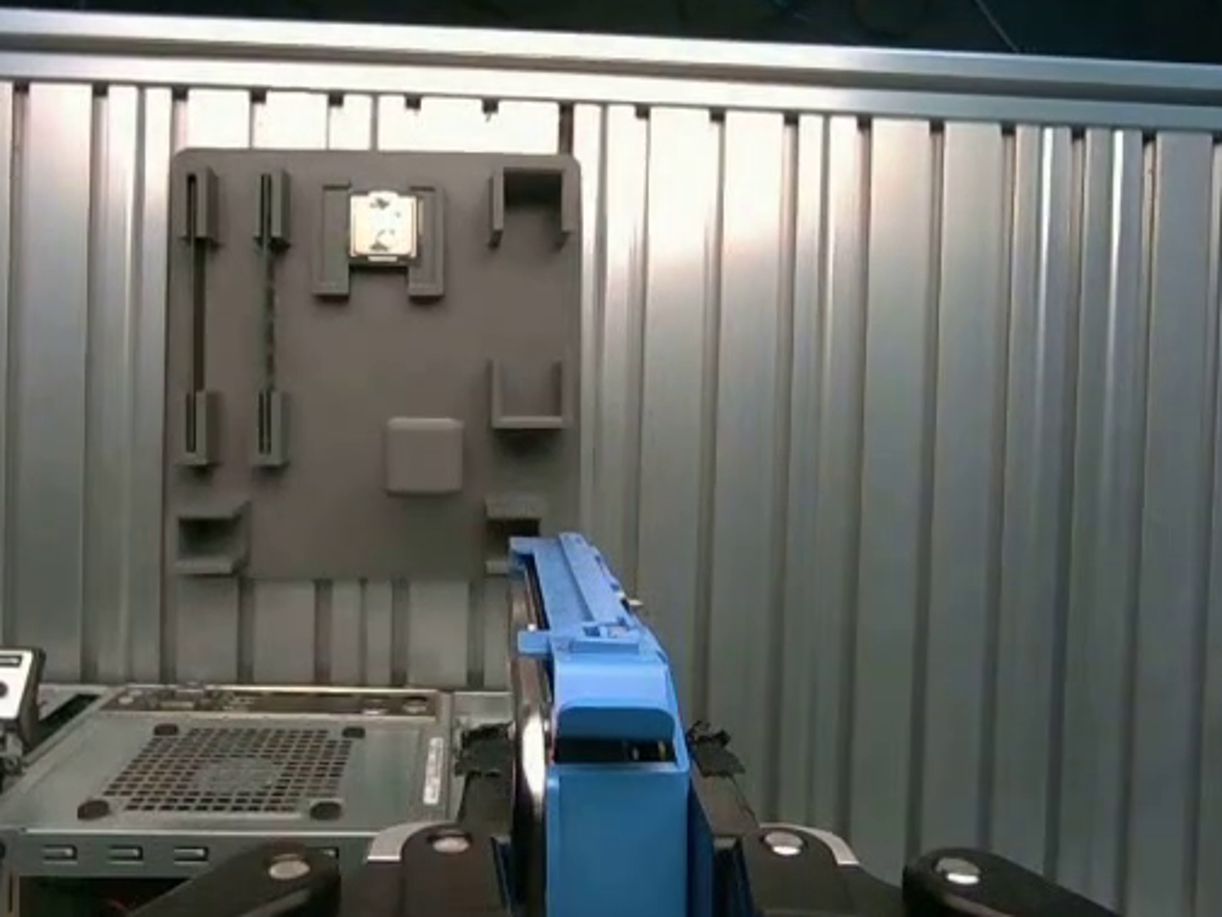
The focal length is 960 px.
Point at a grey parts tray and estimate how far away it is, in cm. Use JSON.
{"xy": [373, 308], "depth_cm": 48.8}
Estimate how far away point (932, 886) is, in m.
0.101
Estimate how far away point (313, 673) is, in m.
0.496
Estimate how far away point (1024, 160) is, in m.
0.513
